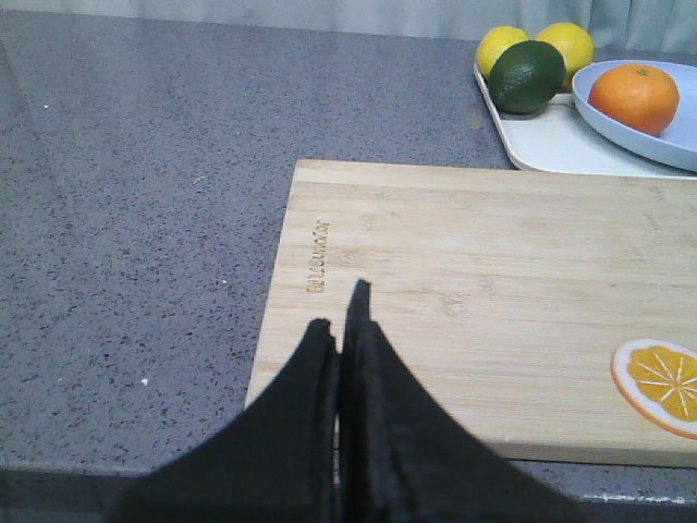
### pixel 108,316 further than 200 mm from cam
Yes

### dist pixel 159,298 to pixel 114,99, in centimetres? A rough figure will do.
The distance from pixel 159,298 to pixel 114,99 is 30 cm.

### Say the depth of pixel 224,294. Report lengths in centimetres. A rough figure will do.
Pixel 224,294 has a depth from the camera of 33 cm.

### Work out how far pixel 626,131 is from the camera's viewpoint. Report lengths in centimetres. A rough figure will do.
Along the camera's viewing axis, pixel 626,131 is 46 cm out.

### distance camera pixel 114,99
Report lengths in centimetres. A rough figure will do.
From the viewpoint of this photo, pixel 114,99 is 54 cm away.

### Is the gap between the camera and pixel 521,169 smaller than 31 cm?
No

